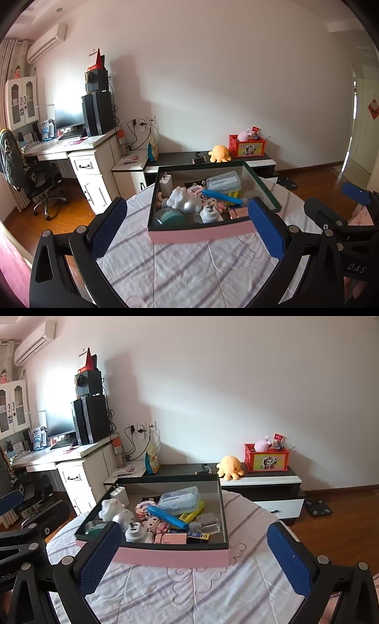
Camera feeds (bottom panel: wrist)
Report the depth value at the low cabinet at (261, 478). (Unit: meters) Roughly 1.134 meters.
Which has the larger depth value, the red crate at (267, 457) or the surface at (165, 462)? The surface at (165, 462).
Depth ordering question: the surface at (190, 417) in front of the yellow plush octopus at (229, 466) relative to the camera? No.
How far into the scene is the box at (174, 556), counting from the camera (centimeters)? Roughly 24.2 centimeters.
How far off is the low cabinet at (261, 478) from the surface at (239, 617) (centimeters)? Roughly 107.7 centimeters.
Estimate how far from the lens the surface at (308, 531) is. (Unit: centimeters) Roughly 106.3 centimeters.
